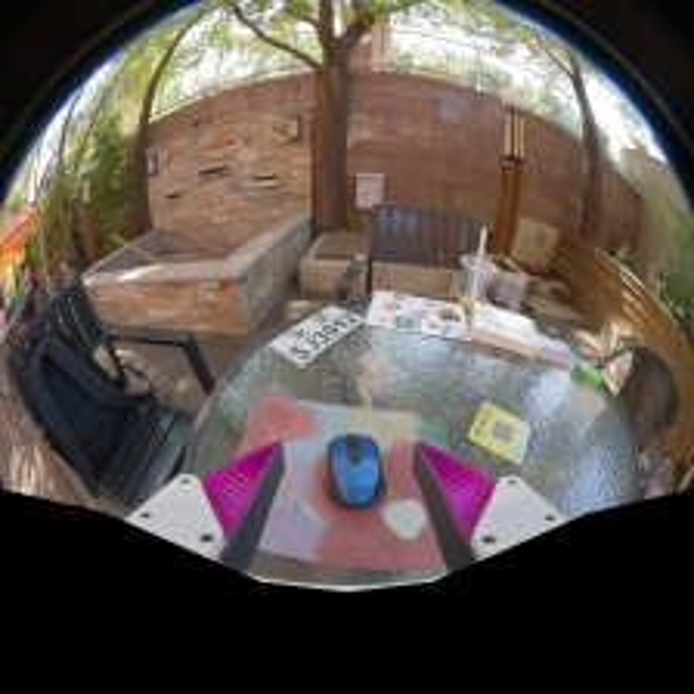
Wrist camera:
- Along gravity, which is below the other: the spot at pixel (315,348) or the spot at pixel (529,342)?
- The spot at pixel (315,348) is lower.
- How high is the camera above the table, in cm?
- It's 28.4 cm up.
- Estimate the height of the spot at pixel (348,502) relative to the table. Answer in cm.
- Its height is 2.1 cm.
